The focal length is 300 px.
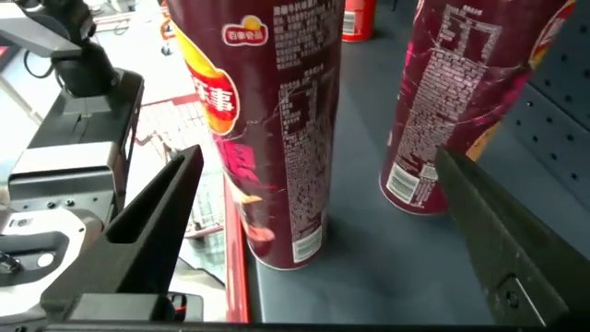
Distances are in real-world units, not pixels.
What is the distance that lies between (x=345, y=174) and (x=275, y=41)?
0.213m

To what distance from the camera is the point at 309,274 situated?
229mm

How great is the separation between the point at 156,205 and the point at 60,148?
0.501m

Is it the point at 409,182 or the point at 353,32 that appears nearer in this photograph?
the point at 409,182

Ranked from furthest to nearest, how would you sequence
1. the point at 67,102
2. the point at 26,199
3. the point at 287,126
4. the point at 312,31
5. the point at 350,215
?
the point at 67,102
the point at 26,199
the point at 350,215
the point at 287,126
the point at 312,31

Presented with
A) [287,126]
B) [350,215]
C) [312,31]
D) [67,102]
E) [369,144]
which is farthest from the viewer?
[67,102]

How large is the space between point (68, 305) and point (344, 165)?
26.3 centimetres

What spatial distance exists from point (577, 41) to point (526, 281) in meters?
0.295

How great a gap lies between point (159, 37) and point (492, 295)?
9.160 ft

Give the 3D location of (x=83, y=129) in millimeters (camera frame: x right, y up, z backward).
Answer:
(-356, 59, -505)

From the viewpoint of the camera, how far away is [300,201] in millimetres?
171

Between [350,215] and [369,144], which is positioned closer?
[350,215]

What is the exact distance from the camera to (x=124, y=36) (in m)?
2.510

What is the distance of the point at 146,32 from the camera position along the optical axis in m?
2.503

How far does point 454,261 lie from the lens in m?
0.228

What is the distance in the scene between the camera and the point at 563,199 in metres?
0.259

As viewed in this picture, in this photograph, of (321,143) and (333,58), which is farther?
(321,143)

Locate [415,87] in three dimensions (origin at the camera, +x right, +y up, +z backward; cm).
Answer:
(8.0, 5.1, -19.8)

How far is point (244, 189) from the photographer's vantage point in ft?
0.536

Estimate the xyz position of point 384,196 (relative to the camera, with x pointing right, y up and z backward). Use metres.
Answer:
(0.083, -0.029, -0.273)

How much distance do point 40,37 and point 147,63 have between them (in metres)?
1.924

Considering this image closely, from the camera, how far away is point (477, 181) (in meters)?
0.099

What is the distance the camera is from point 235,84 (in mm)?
110
